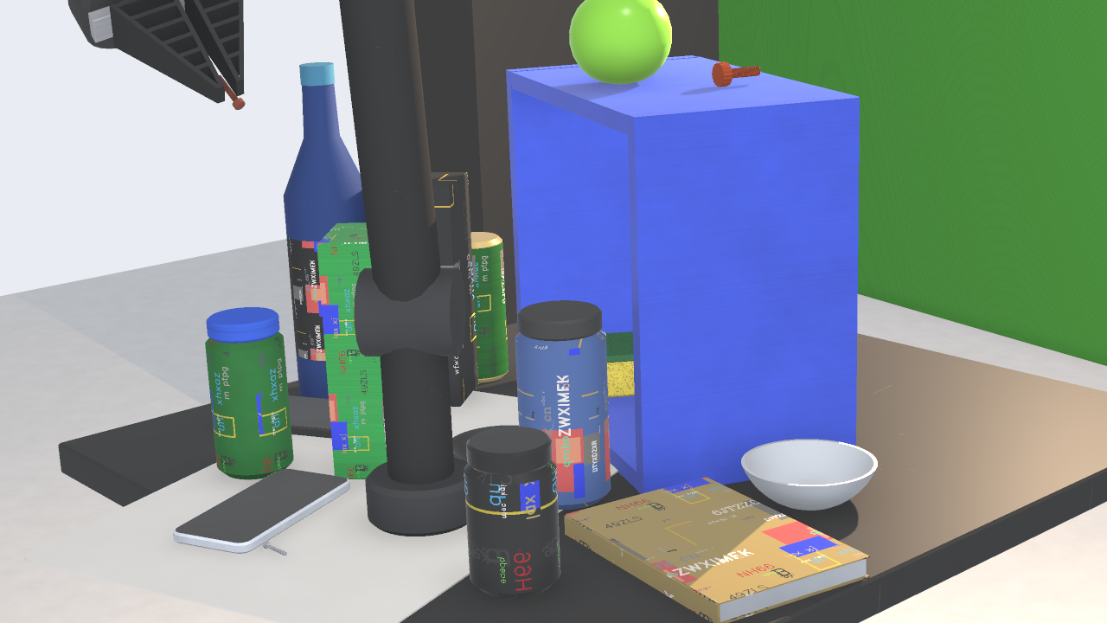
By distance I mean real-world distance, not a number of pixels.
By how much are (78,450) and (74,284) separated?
4.65 m

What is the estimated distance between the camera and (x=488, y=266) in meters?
1.53

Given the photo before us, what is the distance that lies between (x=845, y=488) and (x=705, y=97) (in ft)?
1.03

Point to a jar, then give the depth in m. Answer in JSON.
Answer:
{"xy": [512, 511], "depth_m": 1.077}

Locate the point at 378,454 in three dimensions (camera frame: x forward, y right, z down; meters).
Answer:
(1.313, -0.138, 0.113)

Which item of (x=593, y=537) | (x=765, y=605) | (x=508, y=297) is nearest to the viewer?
(x=765, y=605)

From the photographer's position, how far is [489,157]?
3198mm

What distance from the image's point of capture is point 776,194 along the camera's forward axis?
1238mm

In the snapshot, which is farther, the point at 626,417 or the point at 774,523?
the point at 626,417

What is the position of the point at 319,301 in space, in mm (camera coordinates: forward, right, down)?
(1486, -208, -9)

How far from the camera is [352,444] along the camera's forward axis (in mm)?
1312

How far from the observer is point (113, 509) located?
3.78 meters

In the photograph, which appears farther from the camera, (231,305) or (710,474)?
(231,305)

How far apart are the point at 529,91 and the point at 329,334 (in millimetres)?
291

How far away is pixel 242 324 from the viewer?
4.246ft

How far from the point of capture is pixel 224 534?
120.0cm

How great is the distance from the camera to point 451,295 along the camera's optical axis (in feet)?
3.83

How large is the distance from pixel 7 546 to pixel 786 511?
2.75 metres
